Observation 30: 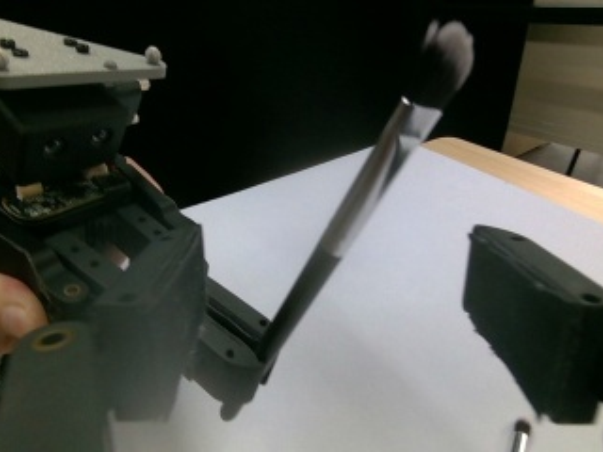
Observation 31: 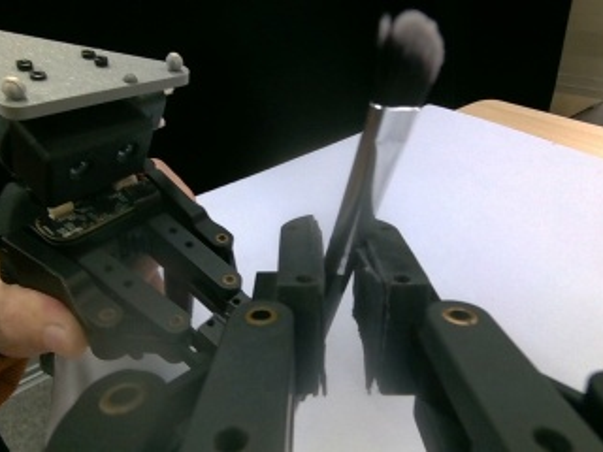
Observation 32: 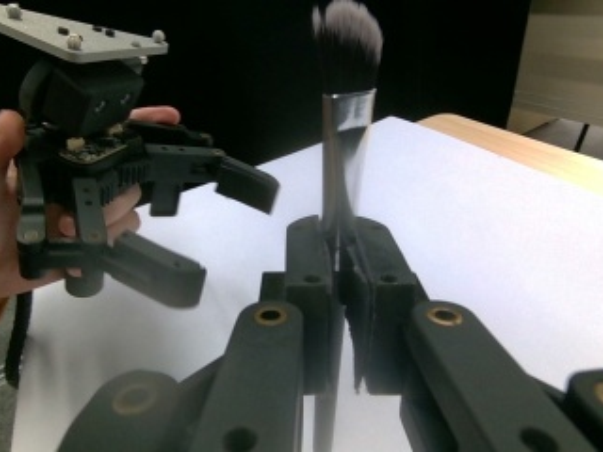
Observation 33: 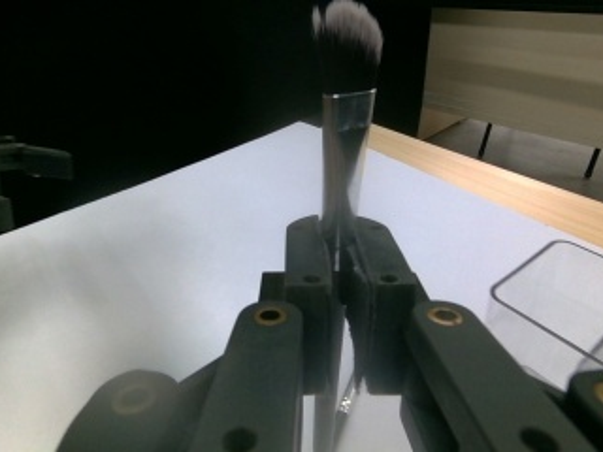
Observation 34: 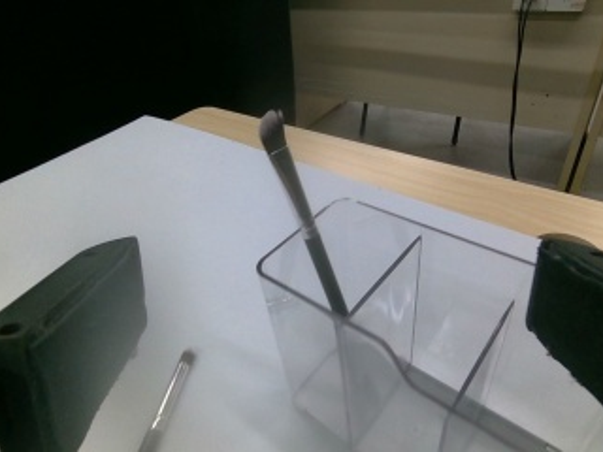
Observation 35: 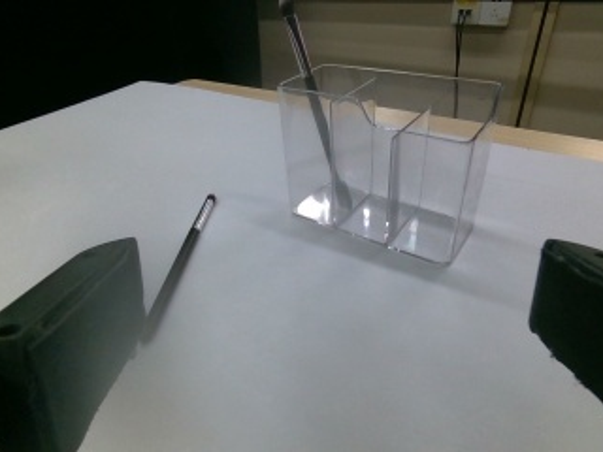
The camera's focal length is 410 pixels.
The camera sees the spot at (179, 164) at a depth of 40.8 cm.
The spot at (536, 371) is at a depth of 19.5 cm.
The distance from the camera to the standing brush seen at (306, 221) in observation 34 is 17.3 cm.
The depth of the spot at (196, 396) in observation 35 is 19.7 cm.
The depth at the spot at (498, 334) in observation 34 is 14.8 cm.
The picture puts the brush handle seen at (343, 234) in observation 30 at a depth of 9.4 cm.
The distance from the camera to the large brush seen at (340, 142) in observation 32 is 8.7 cm.
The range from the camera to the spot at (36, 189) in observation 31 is 13.8 cm.
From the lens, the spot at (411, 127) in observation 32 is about 55.9 cm away.
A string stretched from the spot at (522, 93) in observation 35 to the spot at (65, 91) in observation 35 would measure 132.8 cm.
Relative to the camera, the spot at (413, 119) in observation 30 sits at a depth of 7.7 cm.
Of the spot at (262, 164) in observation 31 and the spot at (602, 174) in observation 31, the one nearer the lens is the spot at (602, 174) in observation 31.
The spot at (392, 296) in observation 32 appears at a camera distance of 7.4 cm.
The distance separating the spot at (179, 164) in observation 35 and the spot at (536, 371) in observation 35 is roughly 34.2 cm.
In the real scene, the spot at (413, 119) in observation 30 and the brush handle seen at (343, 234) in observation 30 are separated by 3.0 cm, point to point.
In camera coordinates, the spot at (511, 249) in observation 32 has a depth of 33.0 cm.
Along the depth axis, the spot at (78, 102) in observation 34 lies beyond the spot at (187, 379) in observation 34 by 56.2 cm.
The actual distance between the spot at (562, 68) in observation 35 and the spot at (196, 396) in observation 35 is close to 146.1 cm.
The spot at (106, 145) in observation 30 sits 15.9 cm from the camera.
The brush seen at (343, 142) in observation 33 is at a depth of 8.9 cm.
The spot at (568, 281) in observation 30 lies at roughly 7.4 cm from the camera.
